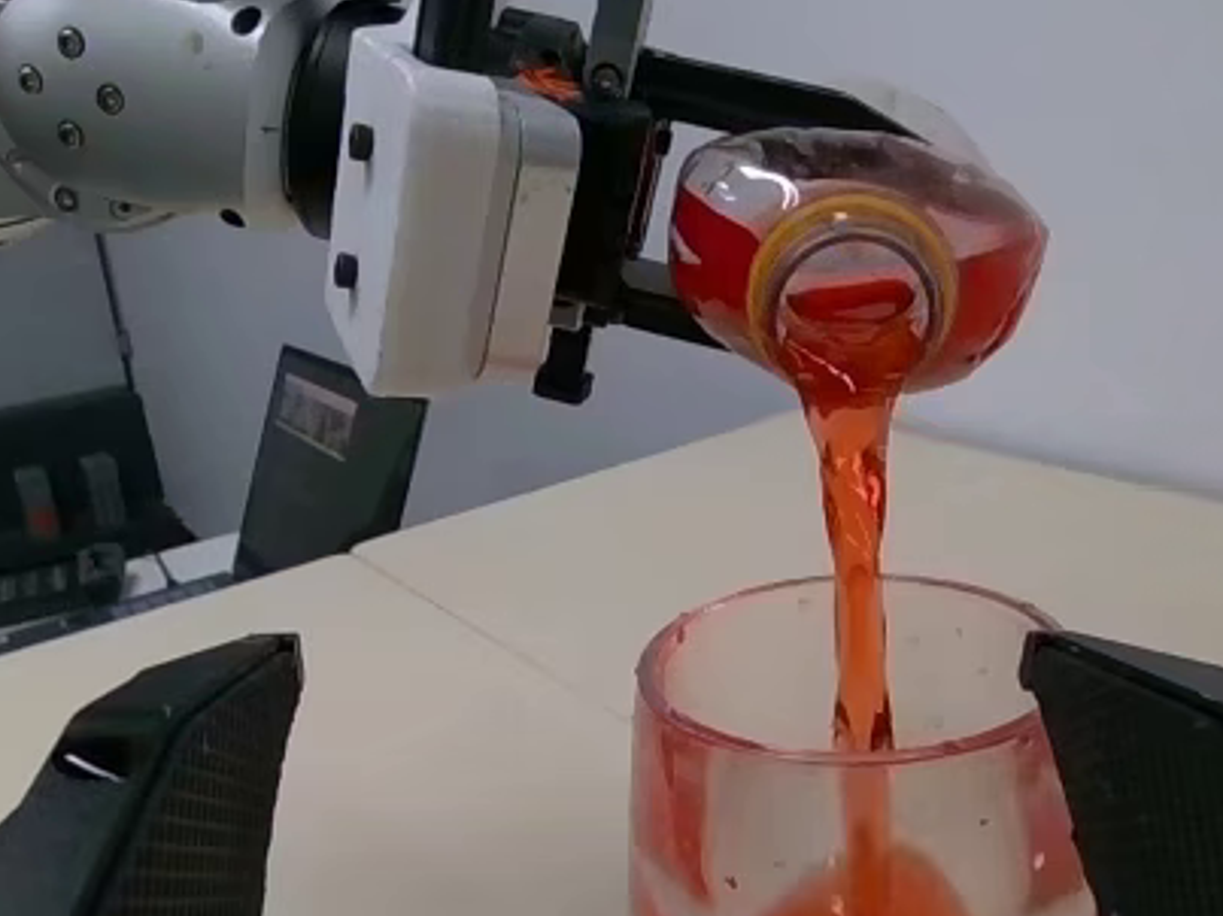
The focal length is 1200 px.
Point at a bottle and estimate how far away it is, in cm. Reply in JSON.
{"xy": [854, 259], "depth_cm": 18.7}
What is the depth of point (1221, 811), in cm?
7.4
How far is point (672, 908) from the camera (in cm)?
19.5
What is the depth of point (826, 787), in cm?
17.1
